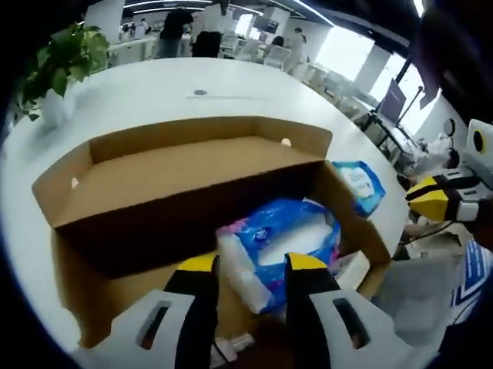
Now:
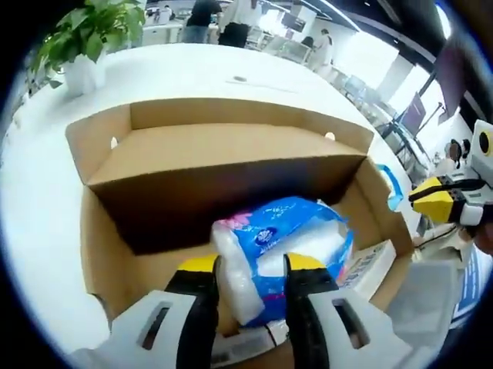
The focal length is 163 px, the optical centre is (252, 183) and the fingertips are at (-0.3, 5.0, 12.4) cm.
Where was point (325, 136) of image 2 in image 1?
[281, 143]
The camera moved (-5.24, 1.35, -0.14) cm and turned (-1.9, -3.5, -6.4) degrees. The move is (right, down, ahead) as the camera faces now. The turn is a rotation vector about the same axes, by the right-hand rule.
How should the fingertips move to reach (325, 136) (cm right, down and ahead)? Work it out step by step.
In image 1: (281, 143)
Lens distortion: too large to triangulate
Depth ~ 24.9 cm
Right of the camera ~ 12.3 cm
Down from the camera ~ -8.0 cm
Offset = (right, down, depth) - fingertips = (12.3, -8.0, 24.9) - (-0.3, 5.0, 12.4) = (12.6, -13.0, 12.5) cm
Between the fingers? no
